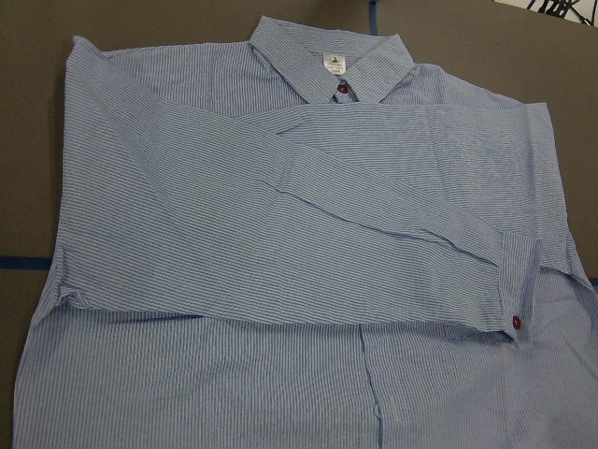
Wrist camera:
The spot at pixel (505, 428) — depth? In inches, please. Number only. 15.4
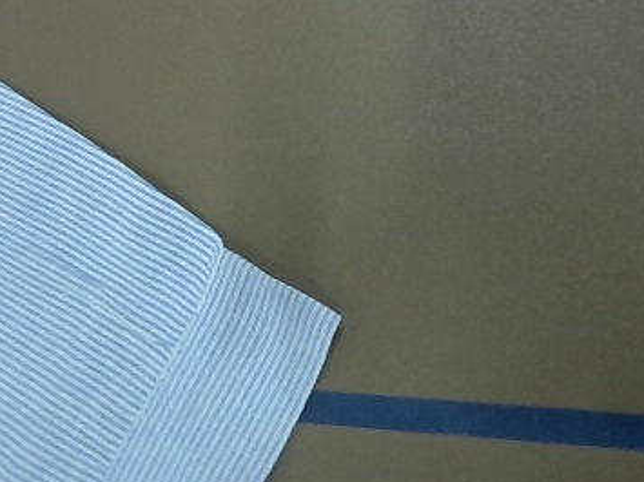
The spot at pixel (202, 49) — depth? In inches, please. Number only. 11.0
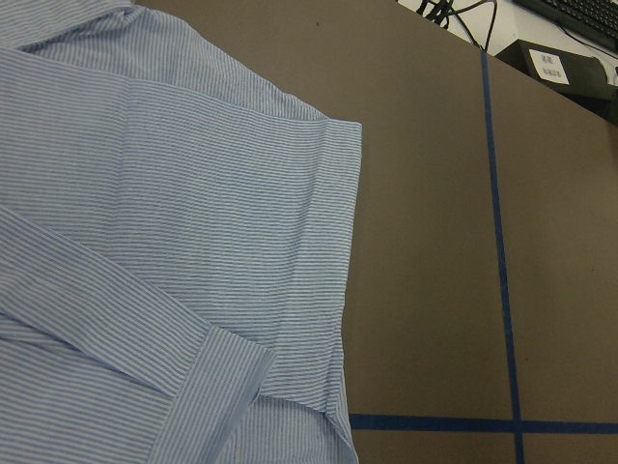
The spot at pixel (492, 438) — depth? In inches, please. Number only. 14.0
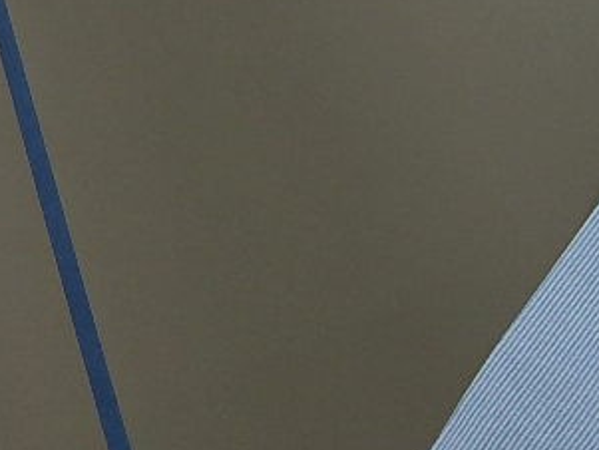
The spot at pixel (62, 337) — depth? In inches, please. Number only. 18.6
